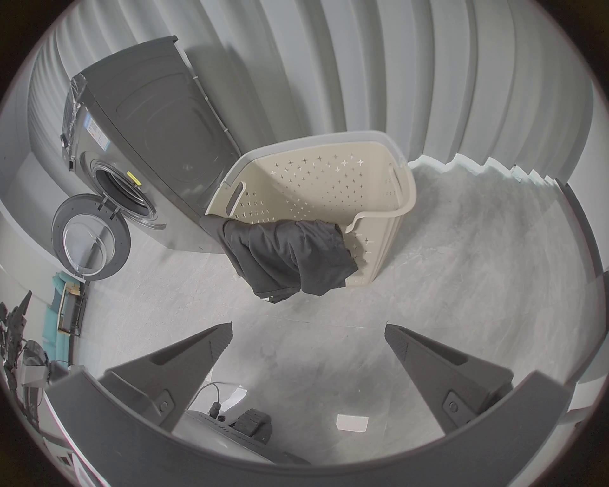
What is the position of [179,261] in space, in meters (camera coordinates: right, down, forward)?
(-0.724, 0.106, 0.801)

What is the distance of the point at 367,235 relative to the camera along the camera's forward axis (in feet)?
0.806

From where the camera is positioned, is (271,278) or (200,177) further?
(200,177)

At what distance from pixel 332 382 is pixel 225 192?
0.576 meters

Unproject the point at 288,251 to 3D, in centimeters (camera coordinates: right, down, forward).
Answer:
(-2.7, 1.4, 26.6)

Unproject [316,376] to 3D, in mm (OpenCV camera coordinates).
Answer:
(31, 382, 390)

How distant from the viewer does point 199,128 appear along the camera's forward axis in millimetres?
445

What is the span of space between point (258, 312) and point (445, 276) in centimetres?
63.4

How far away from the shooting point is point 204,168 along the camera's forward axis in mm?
495

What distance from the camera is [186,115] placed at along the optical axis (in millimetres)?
381

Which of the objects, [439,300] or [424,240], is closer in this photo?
[439,300]

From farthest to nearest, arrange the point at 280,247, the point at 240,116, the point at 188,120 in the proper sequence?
the point at 240,116 → the point at 188,120 → the point at 280,247

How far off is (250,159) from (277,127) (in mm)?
398

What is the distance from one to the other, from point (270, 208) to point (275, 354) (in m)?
0.469

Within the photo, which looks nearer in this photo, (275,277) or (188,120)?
(275,277)

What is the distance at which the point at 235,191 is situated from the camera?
0.401 m

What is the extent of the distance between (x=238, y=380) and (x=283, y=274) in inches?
17.54

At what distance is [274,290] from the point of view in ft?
1.147

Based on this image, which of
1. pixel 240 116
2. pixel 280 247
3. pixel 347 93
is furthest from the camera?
pixel 240 116

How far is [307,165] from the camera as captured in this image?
0.418 meters

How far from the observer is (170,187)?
15.05 inches

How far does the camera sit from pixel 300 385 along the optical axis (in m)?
0.385

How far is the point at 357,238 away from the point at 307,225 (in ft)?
0.275
